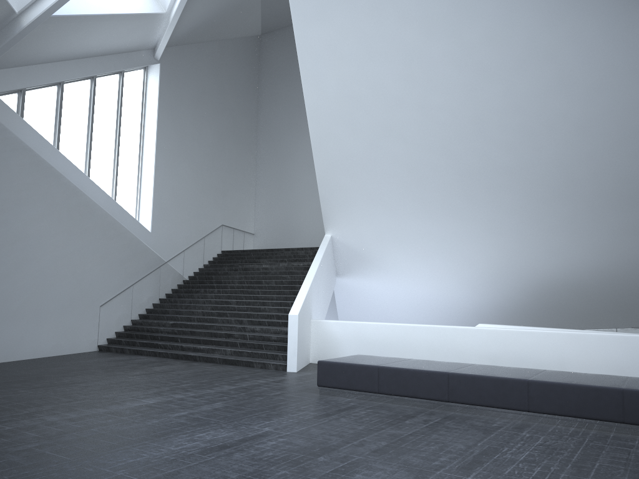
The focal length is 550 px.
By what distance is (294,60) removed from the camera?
86.8 ft

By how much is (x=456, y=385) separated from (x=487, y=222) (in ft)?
21.9

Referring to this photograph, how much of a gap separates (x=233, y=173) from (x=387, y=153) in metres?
12.0

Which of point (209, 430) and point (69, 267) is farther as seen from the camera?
point (69, 267)

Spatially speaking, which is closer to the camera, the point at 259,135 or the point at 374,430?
the point at 374,430

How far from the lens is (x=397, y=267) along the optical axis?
17.5 metres

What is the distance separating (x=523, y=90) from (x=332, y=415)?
7226 mm

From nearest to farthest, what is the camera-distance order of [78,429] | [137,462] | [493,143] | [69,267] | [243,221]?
[137,462] < [78,429] < [493,143] < [69,267] < [243,221]

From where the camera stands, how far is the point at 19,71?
13.3 metres

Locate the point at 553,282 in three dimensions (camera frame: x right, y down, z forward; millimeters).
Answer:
(5988, 1095, 14179)

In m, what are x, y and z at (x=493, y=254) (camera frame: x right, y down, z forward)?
(4.61, 0.40, 14.63)

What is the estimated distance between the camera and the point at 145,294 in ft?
59.4

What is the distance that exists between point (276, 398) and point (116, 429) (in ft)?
9.54

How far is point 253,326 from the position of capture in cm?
1491

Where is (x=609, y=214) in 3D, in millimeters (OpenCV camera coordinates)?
(6175, -537, 11764)

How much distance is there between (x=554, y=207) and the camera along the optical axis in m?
12.4

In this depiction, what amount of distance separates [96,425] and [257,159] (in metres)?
21.2

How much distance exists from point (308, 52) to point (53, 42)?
6086mm

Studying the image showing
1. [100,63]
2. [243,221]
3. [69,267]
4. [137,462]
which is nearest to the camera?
[137,462]

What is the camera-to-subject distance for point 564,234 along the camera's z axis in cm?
1283

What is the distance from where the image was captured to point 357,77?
12.8 meters

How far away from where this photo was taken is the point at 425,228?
15341mm
